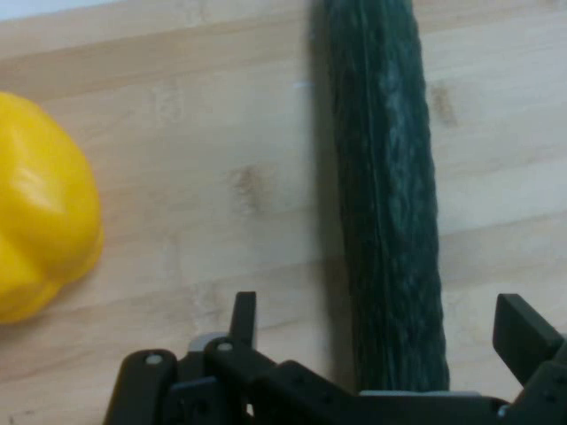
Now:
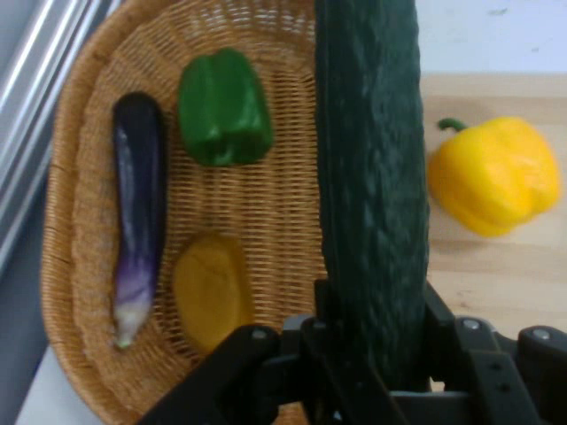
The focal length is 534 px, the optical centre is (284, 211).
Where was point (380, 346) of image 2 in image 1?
moved
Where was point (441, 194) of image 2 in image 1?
out of view
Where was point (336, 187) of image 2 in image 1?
moved
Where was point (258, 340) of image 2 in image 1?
on the gripper
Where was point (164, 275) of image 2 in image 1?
out of view
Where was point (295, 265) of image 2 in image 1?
out of view
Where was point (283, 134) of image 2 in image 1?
out of view
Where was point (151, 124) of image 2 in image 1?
out of view
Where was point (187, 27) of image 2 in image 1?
out of view
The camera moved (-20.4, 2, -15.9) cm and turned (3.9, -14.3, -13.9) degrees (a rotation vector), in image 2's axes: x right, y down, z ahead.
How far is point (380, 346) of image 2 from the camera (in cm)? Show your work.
Match in image 1: it moved, so can't triangulate
Depth by eye ≈ 14.2 cm
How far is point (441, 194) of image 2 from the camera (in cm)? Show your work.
Match in image 1: out of view, so can't triangulate
Depth by eye ≈ 39.2 cm
